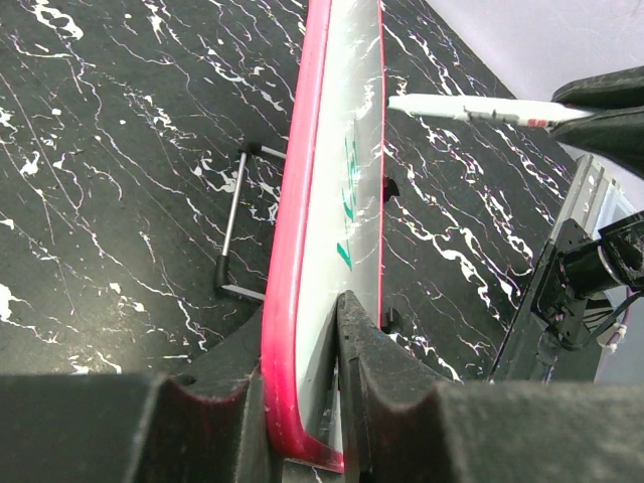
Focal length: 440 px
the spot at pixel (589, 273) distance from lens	0.522 m.
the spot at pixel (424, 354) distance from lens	0.413 m.
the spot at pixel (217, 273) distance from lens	0.343 m.
